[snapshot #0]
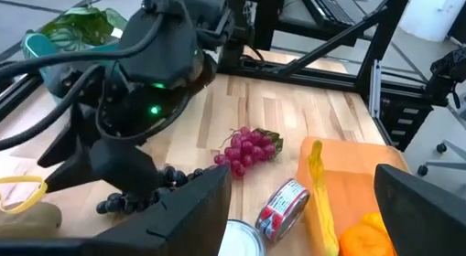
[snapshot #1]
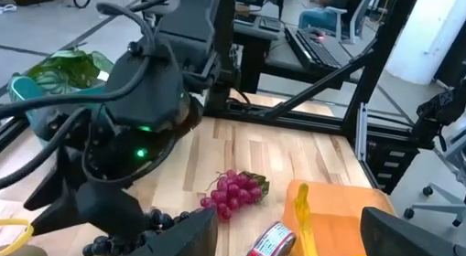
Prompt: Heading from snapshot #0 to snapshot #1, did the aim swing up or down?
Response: Up.

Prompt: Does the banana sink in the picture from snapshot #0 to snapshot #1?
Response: Yes.

